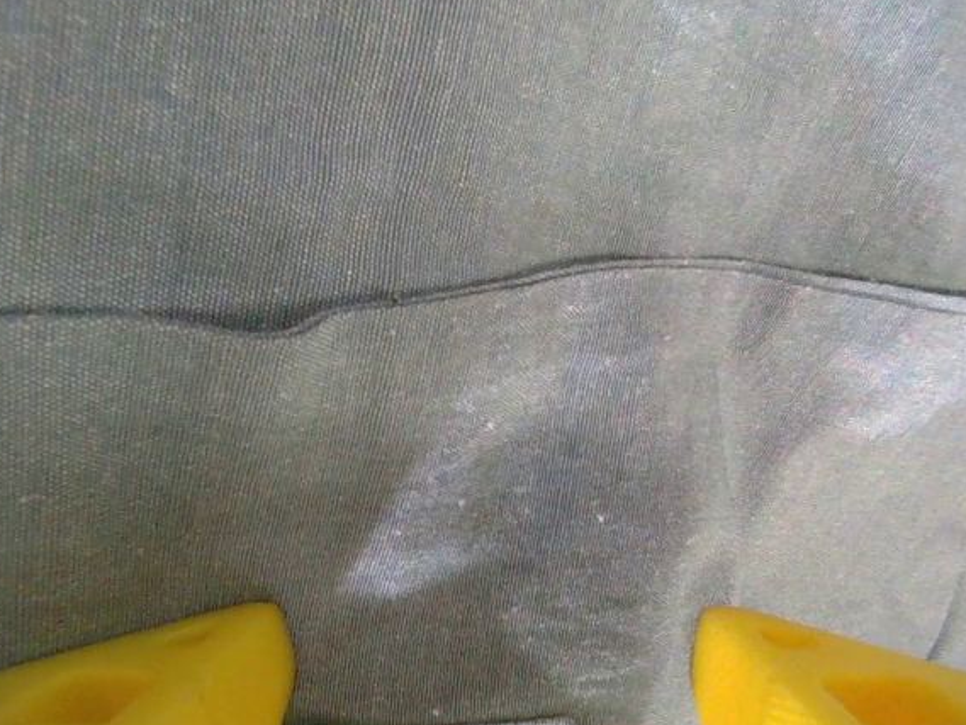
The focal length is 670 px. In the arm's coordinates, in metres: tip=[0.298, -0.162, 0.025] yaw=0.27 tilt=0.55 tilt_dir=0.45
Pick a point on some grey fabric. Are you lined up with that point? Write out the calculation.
Grey fabric: at (493, 493)
Where the gripper would land: (447, 593)
Offset right in the picture ~ 0.008 m
Offset up in the picture ~ 0.015 m
Picture right, in the arm's axes = (cos(yaw), sin(yaw)) = (cos(0.27), sin(0.27)) = (0.964, 0.267)
Picture up, in the arm's axes = (-sin(yaw), cos(yaw)) = (-0.267, 0.964)
Move = offset right * picture right + offset up * picture up = 0.008 * (0.964, 0.267) + 0.015 * (-0.267, 0.964) = (0.004, 0.017) m
Goal = tip + move = (0.298, -0.162) + (0.004, 0.017) = (0.302, -0.145) m
Length of the move = sqrt(0.004**2 + 0.017**2) = 0.017 m
Lined up (within 0.02 m)? 0.017 < 0.02, so yes
